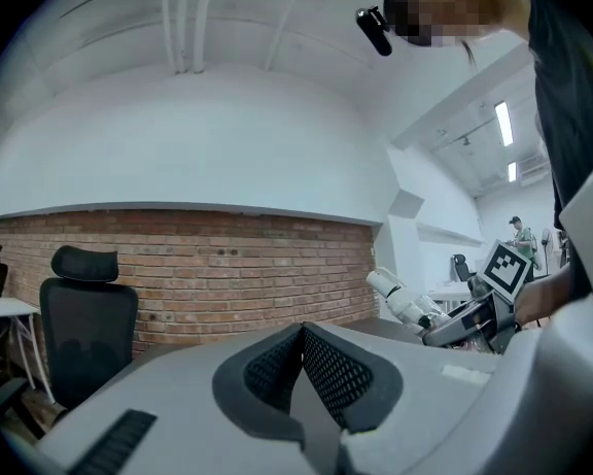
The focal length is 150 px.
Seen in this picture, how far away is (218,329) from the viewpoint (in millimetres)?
732

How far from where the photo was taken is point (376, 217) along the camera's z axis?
1.136m

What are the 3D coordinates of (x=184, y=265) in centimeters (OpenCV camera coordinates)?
(-61.9, 14.9, 75.7)

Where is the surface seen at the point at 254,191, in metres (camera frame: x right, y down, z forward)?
(-0.235, -0.261, 0.849)

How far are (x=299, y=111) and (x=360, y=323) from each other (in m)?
1.677

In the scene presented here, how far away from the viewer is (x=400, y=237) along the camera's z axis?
111.3 centimetres

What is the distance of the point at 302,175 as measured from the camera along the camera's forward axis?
0.981m

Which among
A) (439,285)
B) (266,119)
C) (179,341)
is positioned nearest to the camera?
(179,341)

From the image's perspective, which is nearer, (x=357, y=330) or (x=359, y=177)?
(x=357, y=330)

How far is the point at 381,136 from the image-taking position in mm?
1201

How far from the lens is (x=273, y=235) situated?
3.185 feet

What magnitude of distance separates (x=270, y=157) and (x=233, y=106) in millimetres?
567

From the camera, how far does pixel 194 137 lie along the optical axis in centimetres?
79.4

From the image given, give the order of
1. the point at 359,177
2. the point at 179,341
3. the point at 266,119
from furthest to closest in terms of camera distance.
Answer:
the point at 359,177, the point at 266,119, the point at 179,341

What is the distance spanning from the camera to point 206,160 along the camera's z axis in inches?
31.21

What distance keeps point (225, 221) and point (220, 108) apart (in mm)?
857

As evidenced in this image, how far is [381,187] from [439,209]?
1289 mm

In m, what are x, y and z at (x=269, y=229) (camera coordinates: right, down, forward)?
(-0.171, -0.052, 0.972)

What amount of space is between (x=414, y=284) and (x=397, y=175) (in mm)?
885

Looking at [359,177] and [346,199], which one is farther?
[359,177]

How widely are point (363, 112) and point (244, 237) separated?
1.911 meters

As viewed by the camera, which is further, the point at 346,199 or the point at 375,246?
the point at 375,246

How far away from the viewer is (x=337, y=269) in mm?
1068
